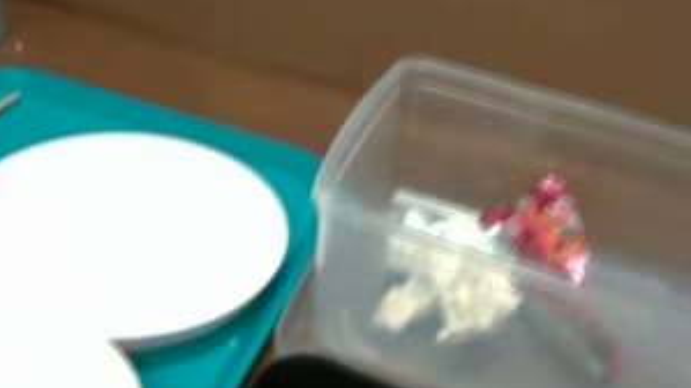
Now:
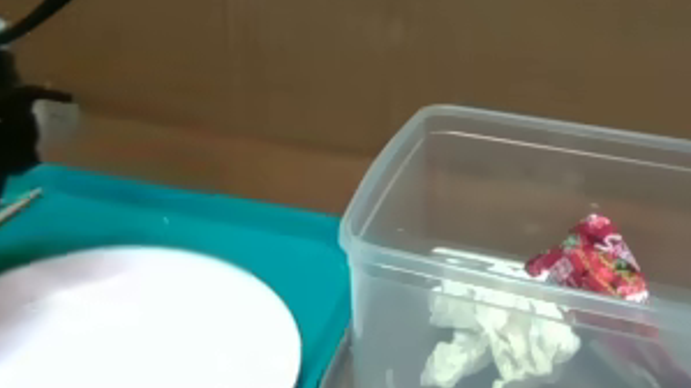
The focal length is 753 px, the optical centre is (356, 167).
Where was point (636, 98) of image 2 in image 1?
[603, 64]
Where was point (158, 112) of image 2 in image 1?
[135, 21]
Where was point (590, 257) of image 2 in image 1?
[539, 220]
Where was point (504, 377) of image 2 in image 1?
[449, 327]
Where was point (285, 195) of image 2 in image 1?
[257, 122]
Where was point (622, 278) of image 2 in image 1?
[566, 243]
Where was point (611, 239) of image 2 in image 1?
[560, 204]
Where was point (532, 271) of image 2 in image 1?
[485, 224]
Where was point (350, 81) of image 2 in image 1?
[330, 15]
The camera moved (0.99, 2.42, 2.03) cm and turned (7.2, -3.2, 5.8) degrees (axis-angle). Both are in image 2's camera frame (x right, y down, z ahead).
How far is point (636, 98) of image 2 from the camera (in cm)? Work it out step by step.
In image 1: (603, 64)
Lens distortion: small
Corrected for the turn = (603, 64) rotated by (-7.2, 3.2, -5.8) degrees = (640, 131)
Shift in y = 131 − 98 = 33 px
Pixels from centre = 131 − 167 = -36 px
Depth = (focal length × move down − pixels from centre × move ahead) ÷ shift = (753 × 2.42 − (-36) × 2.03) ÷ 33 = (1822.26 − (-73.08)) ÷ 33 = 1895.34 ÷ 33 = 57.4 cm
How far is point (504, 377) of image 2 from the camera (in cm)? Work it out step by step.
In image 1: (449, 327)
Lens distortion: small
Corrected for the turn = (449, 327) rotated by (-7.2, 3.2, -5.8) degrees = (517, 418)
Shift in y = 418 − 377 = 41 px
Pixels from centre = 418 − 167 = 251 px
Depth = (focal length × move down − pixels from centre × move ahead) ÷ shift = (753 × 2.42 − 251 × 2.03) ÷ 41 = (1822.26 − 509.53) ÷ 41 = 1312.73 ÷ 41 = 32.0 cm
